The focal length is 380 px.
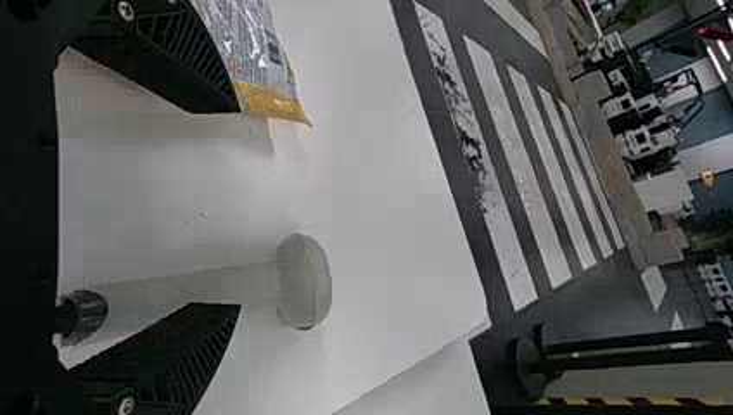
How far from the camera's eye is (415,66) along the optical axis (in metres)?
2.382

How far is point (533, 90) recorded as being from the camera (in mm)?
4441

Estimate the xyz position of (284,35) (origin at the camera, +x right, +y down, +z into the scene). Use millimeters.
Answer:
(-99, -191, 419)

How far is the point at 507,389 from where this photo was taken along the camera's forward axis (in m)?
1.895

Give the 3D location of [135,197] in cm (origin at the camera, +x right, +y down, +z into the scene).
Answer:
(-16.0, -0.5, 25.3)

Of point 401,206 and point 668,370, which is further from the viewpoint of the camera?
point 668,370

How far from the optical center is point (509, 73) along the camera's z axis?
3.902m

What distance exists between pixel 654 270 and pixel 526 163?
4927mm

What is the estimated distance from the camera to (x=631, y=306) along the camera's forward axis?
4.396 m

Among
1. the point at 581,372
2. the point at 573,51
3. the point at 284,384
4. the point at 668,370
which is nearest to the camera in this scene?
the point at 284,384

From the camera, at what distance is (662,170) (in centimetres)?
778.3

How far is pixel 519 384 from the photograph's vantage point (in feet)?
6.519

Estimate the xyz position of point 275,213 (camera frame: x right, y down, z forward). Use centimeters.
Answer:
(-8.5, 0.7, 33.0)

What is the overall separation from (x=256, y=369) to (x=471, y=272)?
0.344 m

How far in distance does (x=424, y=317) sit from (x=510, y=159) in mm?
2876

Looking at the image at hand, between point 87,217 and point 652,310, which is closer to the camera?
point 87,217

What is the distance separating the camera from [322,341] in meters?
0.321

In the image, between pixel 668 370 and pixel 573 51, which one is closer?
pixel 668 370

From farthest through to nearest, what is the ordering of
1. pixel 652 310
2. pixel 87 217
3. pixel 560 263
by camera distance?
pixel 652 310
pixel 560 263
pixel 87 217

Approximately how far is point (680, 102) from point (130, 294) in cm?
1506.5

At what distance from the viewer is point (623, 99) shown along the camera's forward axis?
7617mm

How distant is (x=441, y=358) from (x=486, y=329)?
5.240 ft

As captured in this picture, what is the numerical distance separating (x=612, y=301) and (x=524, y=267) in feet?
6.676
